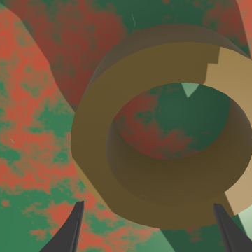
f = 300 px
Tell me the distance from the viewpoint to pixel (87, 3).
16.8 cm
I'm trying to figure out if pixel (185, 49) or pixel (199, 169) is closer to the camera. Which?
pixel (185, 49)
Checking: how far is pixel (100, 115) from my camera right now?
14.7 cm
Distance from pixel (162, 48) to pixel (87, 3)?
6.4 cm
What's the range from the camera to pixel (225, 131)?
19.6 cm
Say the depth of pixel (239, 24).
16.8 cm
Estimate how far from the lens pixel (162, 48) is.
13.0 cm
